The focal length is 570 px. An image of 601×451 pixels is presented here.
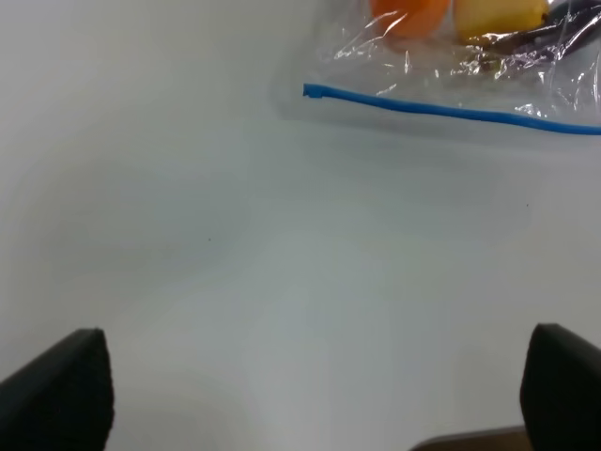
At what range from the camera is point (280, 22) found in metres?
0.53

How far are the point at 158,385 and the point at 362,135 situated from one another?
0.26 metres

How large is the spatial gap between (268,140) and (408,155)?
0.390 feet

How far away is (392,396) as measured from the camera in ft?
1.24

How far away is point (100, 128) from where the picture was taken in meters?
0.48

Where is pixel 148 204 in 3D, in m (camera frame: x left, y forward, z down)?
(0.118, 0.448, -0.014)

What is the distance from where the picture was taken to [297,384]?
0.38 meters

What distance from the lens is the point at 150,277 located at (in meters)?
0.42

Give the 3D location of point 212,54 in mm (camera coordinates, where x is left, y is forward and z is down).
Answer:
(78, 515, -150)

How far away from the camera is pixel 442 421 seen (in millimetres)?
370

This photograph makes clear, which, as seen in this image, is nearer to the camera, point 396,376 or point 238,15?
point 396,376

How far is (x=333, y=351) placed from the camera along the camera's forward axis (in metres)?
0.39

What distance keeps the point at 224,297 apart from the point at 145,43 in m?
0.26

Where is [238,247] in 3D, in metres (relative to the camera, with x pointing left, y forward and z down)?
(0.046, 0.432, 0.019)

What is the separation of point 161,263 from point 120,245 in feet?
0.11

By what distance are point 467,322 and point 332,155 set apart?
0.567ft

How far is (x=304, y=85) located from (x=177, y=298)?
21.9 centimetres

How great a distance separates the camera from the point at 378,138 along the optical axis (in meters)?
0.49

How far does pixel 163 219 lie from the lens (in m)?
0.44

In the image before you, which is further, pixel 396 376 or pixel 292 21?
pixel 292 21
